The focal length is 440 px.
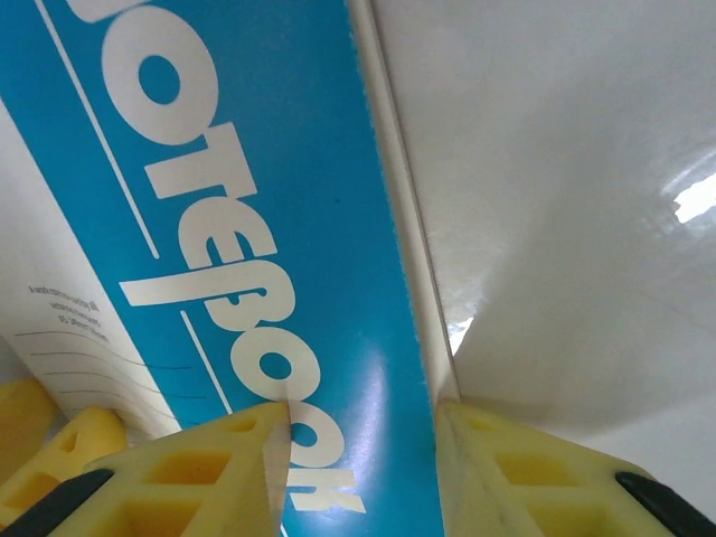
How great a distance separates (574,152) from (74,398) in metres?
0.152

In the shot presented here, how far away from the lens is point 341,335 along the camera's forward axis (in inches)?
3.27

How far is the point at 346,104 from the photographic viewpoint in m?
0.063

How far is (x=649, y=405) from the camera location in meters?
0.080

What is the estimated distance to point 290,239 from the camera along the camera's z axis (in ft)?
0.248

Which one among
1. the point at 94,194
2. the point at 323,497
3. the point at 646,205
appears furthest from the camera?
the point at 323,497

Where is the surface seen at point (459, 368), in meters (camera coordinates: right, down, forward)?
(0.021, 0.020, 0.088)

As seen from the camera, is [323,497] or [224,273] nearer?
[224,273]

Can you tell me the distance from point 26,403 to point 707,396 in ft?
0.577

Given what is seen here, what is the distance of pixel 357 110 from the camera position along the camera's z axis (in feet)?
0.206

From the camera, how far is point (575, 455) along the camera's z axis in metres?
0.068

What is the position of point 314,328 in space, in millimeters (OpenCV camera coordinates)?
(-8, 12, 84)

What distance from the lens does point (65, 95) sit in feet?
0.242

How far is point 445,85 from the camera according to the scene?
0.200ft

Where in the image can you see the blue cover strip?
(257, 224)

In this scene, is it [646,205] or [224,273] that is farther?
[224,273]

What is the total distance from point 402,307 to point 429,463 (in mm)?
39

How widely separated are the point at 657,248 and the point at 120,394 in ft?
0.441
